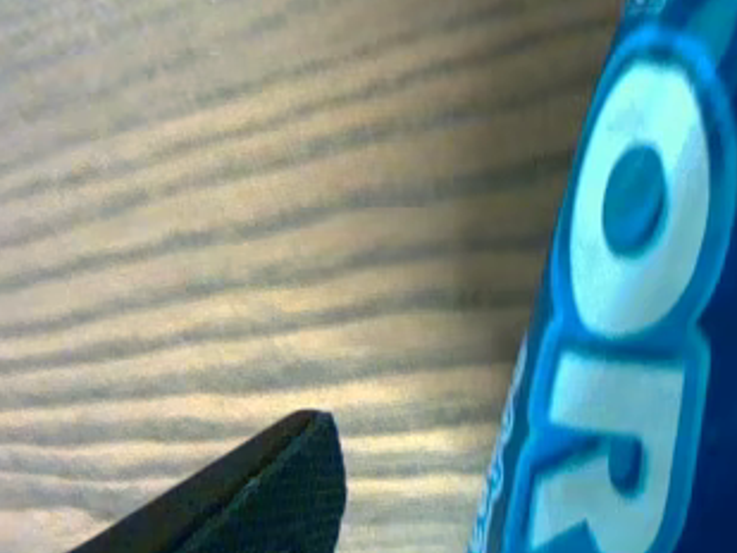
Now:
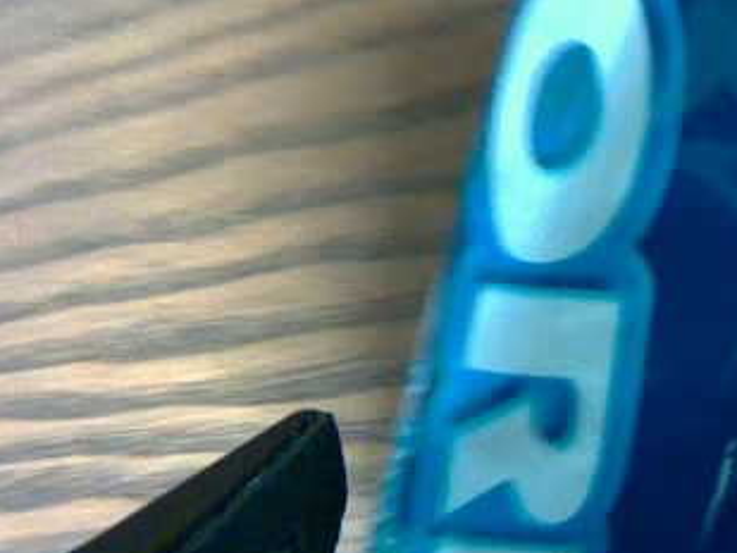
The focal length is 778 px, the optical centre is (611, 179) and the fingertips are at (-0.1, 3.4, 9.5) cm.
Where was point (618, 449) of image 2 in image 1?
[681, 498]
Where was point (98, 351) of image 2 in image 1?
[218, 384]
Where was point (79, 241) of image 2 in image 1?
[201, 286]
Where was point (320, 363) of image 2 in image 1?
[414, 402]
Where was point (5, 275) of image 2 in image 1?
[138, 313]
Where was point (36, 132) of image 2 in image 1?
[163, 188]
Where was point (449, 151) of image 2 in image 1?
[532, 214]
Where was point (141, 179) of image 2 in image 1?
[254, 232]
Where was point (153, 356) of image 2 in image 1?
[265, 390]
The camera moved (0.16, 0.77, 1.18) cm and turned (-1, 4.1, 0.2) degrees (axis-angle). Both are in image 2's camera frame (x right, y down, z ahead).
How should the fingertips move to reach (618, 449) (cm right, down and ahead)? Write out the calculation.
Same point in image 1: (681, 498)
Lens distortion: small
Without the rotation = (681, 498) rotated by (1, -4.1, -0.2) degrees = (626, 481)
Shift in y = 481 - 449 = 32 px
Pixels from centre = 481 - 179 = 302 px
Depth = (focal length × move down - pixels from centre × move ahead) / shift = (778 × 0.77 - 302 × 1.18) / 32 = (599.06 - 356.36) / 32 = 242.7 / 32 = 7.6 cm
Right of the camera = (x - centre x) × depth / focal length = (618 - 611) × 7.6 / 778 = 0.1 cm
Down from the camera = (y - centre y) × depth / focal length = (449 - 179) × 7.6 / 778 = 2.6 cm
Offset = (right, down, depth) - fingertips = (0.1, 2.6, 7.6) - (-0.1, 3.4, 9.5) = (0.2, -0.8, -1.9) cm
Between the fingers? maybe
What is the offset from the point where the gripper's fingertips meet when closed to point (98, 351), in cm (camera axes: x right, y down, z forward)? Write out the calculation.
Same point in image 1: (218, 384)
Lens distortion: small
Without the rotation = (218, 384) rotated by (1, -4.1, -0.2) degrees = (148, 379)
Shift in x = 148 - 98 = 50 px
Pixels from centre = 148 - 611 = -463 px
Depth = (focal length × move right - pixels from centre × move ahead) / shift = (778 × 0.16 - (-463) × 1.18) / 50 = (124.48 - (-546.34)) / 50 = 670.82 / 50 = 13.4 cm
Right of the camera = (x - centre x) × depth / focal length = (98 - 611) × 13.4 / 778 = -8.8 cm
Down from the camera = (y - centre y) × depth / focal length = (351 - 179) × 13.4 / 778 = 3.0 cm
Offset = (right, down, depth) - fingertips = (-8.8, 3.0, 13.4) - (-0.1, 3.4, 9.5) = (-8.7, -0.4, 3.9) cm
Between the fingers? no
